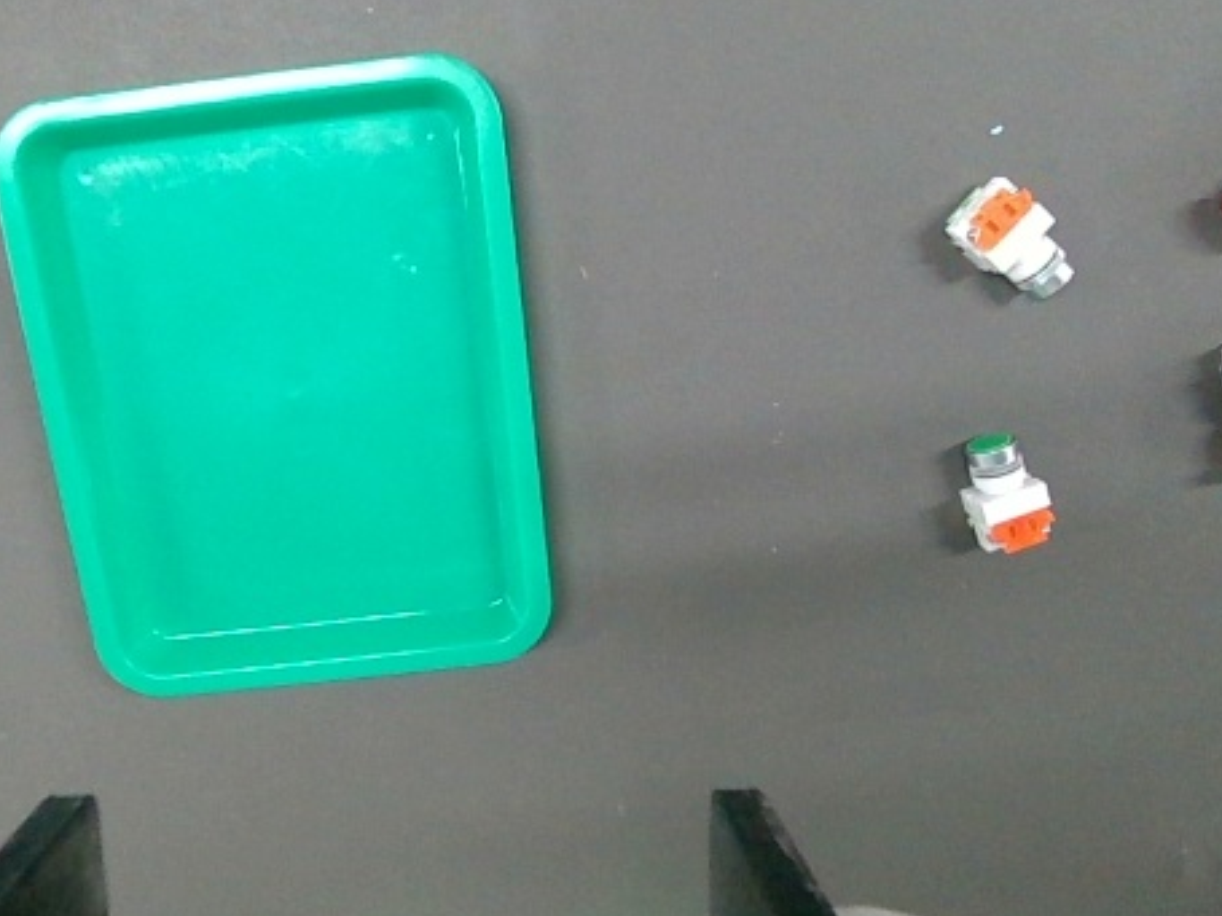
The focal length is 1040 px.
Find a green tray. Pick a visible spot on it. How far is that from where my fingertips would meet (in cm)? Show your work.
Where the fingertips would meet: pixel (410, 861), depth ≈ 16.4 cm
Green tray: pixel (267, 283), depth ≈ 56.9 cm
Forward = object depth − fingertip depth = 56.9 − 16.4 = 40.5 cm
Right of the fingertips ≈ -10.3 cm
Down from the fingertips ≈ -16.3 cm
Total distance = √(forward² + right² + down²) = √(40.5² + (-10.3)² + (-16.3)²) = 44.9 cm
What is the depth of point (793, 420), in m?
0.591
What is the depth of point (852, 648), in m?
0.627
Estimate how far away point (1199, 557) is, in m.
0.612
